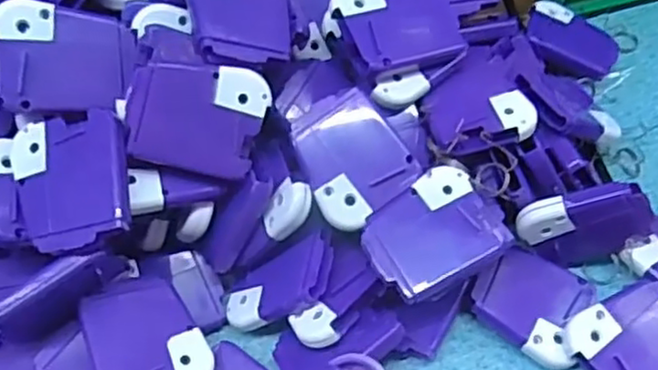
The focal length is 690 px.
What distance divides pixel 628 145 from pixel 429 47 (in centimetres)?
14.8

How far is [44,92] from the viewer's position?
33.3 cm

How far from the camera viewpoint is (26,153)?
0.321m

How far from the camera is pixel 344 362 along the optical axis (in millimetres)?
246

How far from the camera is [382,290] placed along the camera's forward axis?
0.338m

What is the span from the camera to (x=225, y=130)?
332 millimetres

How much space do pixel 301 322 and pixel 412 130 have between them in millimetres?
115

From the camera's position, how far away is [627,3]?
18.73 inches

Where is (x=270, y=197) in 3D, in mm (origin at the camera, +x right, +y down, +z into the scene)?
(-29, 7, 341)

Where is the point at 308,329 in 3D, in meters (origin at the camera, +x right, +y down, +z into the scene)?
(-0.010, 0.071, 0.335)

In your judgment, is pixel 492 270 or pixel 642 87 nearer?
pixel 492 270

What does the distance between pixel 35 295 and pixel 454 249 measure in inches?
7.40

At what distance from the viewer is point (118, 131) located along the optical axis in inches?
12.51

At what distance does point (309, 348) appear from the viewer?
0.336m

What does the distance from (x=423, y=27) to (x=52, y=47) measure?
0.181 meters

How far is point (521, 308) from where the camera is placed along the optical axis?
0.352 m

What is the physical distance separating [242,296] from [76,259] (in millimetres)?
88

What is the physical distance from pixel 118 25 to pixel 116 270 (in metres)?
0.120

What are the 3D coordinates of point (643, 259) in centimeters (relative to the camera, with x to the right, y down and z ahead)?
(16.8, 4.0, 35.9)

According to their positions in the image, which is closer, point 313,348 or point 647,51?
point 313,348
